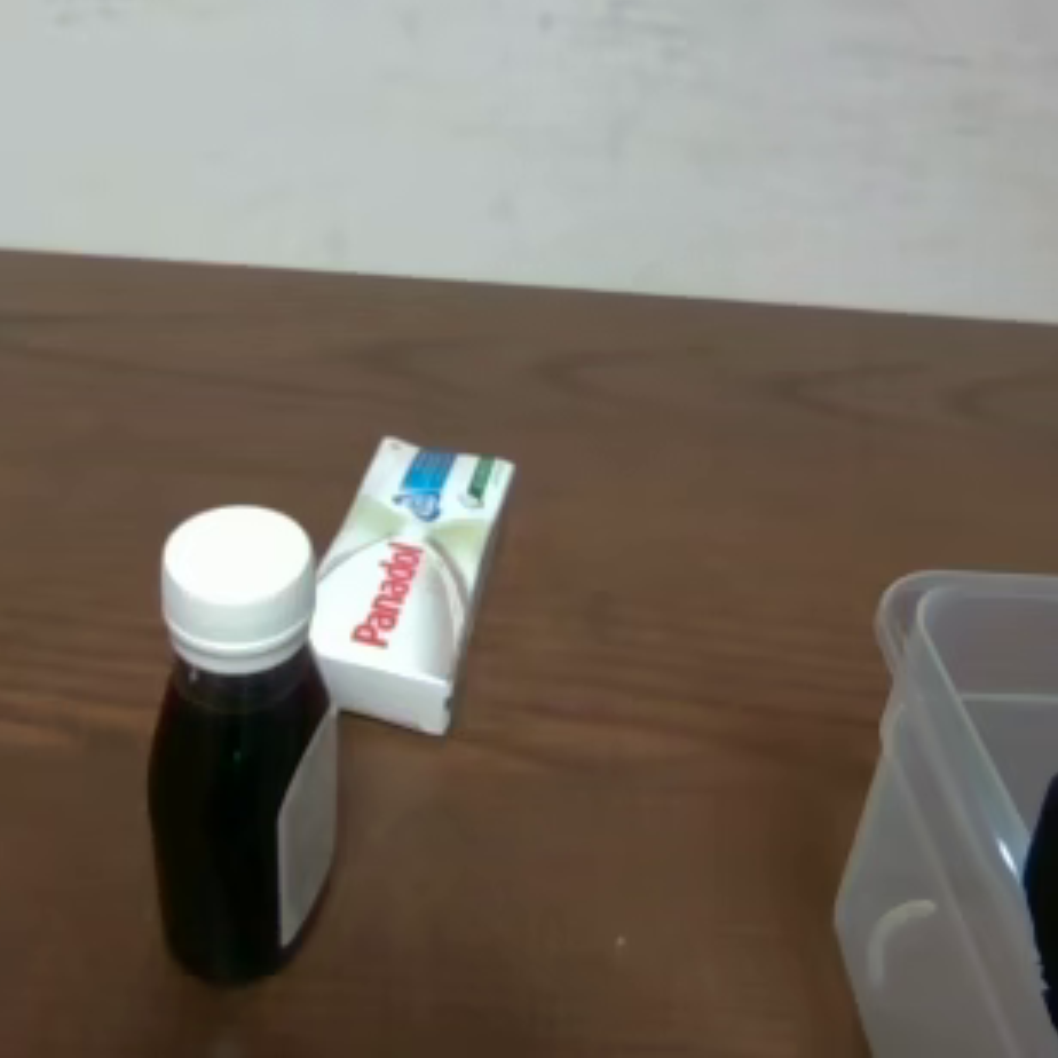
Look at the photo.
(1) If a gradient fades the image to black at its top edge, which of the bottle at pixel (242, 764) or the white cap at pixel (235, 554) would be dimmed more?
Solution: The white cap.
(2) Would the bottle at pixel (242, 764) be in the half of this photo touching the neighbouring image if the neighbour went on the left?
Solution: Yes.
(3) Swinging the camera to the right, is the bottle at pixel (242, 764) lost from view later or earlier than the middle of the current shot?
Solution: Earlier.
